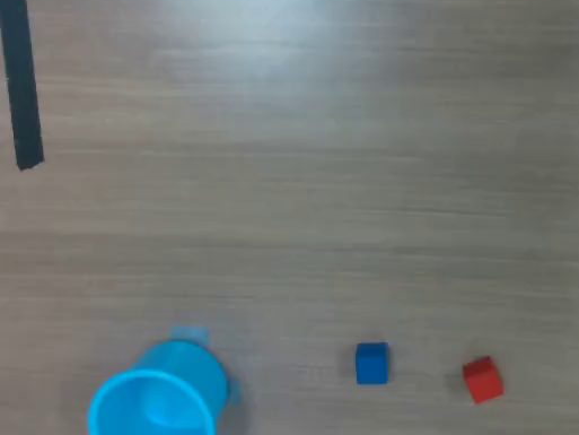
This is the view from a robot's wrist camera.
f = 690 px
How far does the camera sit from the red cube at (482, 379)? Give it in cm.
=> About 56.2 centimetres
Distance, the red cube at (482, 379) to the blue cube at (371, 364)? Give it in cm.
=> About 9.0 centimetres
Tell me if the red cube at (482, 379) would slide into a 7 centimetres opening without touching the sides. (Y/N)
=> Y
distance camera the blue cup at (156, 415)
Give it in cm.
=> About 61.1 centimetres
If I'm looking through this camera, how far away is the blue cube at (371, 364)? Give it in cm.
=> About 56.3 centimetres
